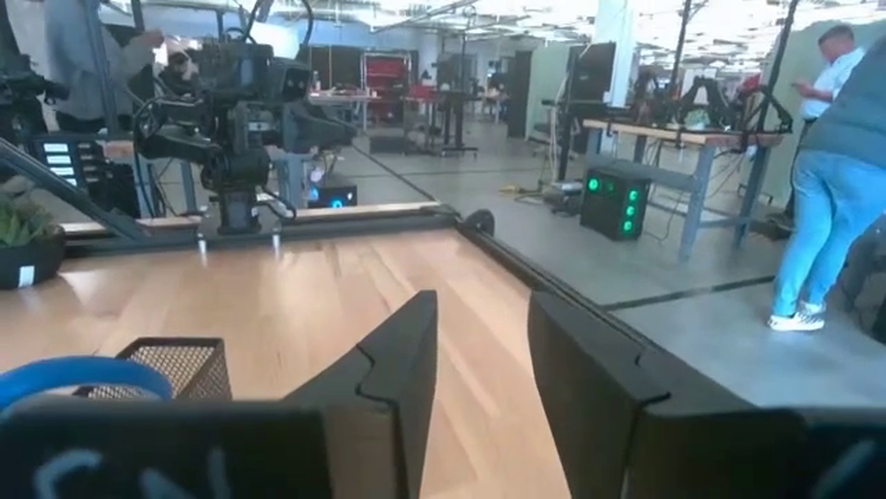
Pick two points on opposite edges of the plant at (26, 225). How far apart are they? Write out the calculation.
Real size: about 5.5 cm
Opposite edges: (26, 198), (26, 244)
Apparent size = 244 - 198 = 46 px
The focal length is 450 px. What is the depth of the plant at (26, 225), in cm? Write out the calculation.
Depth = focal length * real size / apparent size = 450 * 5.5 / 46 = 53.8 cm
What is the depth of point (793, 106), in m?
3.265
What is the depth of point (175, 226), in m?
0.754
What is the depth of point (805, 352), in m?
2.046
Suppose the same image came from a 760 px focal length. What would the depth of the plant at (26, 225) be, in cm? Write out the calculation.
Depth = focal length * real size / apparent size = 760 * 5.5 / 46 = 90.9 cm
